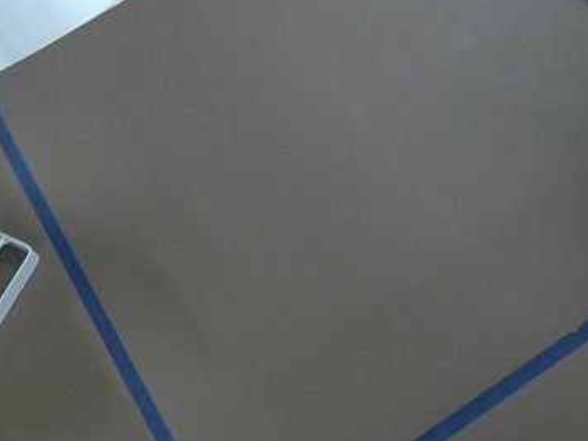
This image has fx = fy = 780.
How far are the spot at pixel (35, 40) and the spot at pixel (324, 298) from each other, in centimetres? The segment joining the spot at pixel (35, 40) and the spot at pixel (324, 298) has a length of 42.3 cm.
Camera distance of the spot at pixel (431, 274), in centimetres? From the viewpoint of this photo, the spot at pixel (431, 274) is 48.0 cm away.
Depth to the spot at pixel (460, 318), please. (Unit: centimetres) The spot at pixel (460, 318) is at a depth of 46.7 cm.
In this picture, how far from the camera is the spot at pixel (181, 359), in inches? The estimated depth of the spot at pixel (181, 359) from the camera is 18.7 in.
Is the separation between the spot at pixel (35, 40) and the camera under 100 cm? yes
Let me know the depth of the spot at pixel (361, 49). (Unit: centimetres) Along the camera's viewing axis, the spot at pixel (361, 49) is 55.9 cm out.
